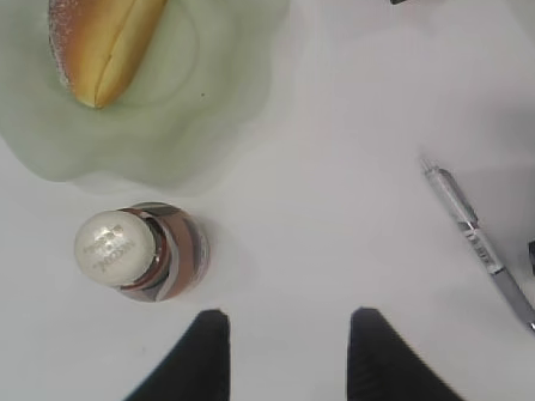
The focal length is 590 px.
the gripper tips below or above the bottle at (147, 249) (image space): below
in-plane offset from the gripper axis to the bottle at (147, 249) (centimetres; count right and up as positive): [-5.9, -3.9]
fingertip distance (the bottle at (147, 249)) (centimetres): 14.5
